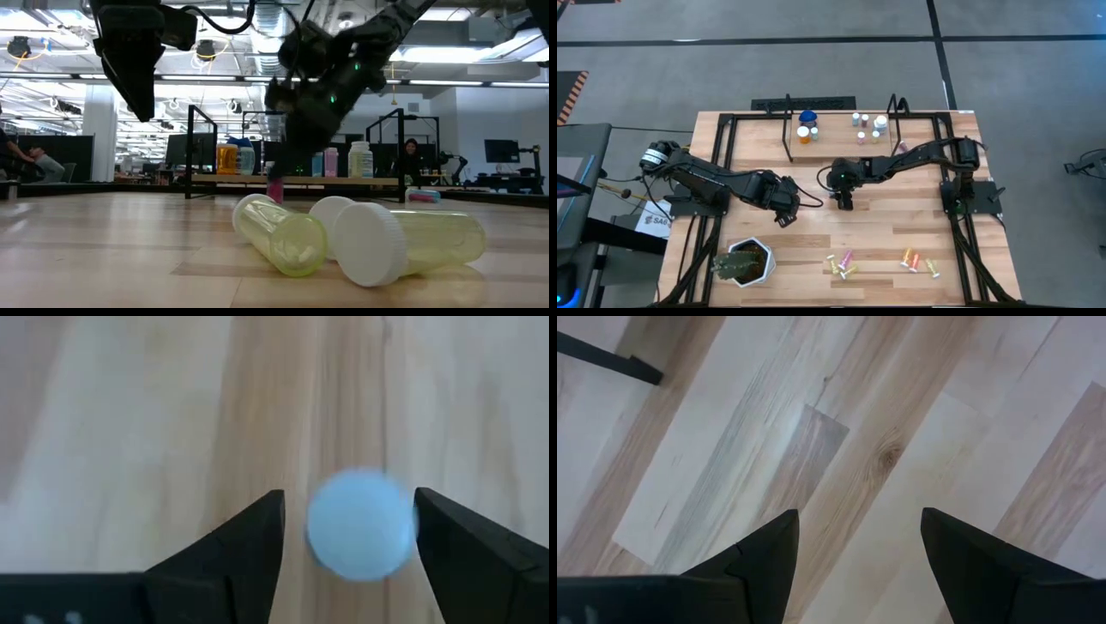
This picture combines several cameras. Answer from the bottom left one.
How far would my fingertips travel in a straight line to get to the white cap at (361, 525) in inches? Round it. Leave out the unit.
1
